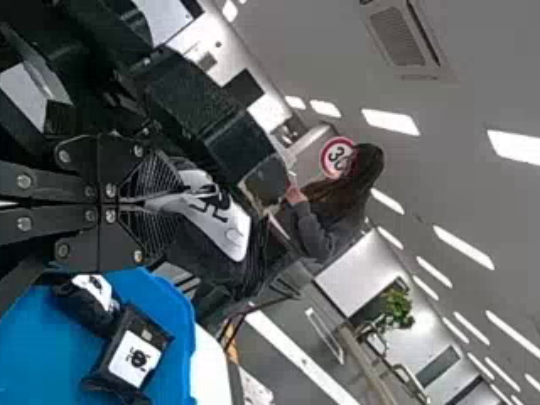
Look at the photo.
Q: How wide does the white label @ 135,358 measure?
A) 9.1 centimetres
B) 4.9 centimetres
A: B) 4.9 centimetres
